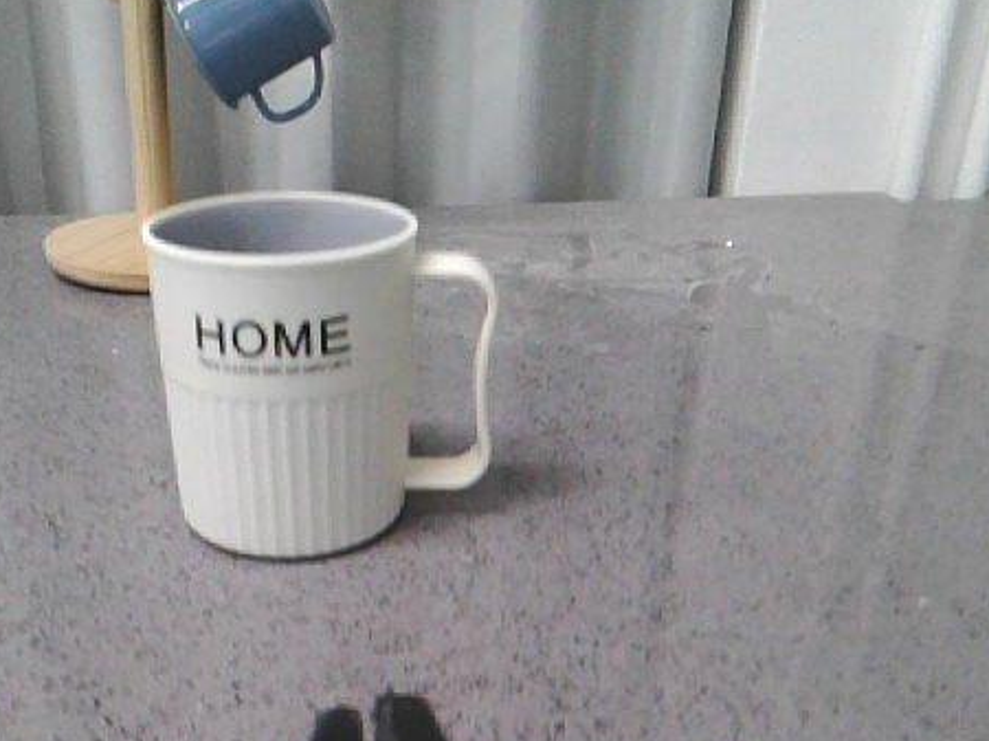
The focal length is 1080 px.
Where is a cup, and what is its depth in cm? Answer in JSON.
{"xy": [280, 291], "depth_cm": 29.6}
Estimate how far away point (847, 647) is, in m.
0.300
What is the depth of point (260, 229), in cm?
36.4
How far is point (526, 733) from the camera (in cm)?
26.9
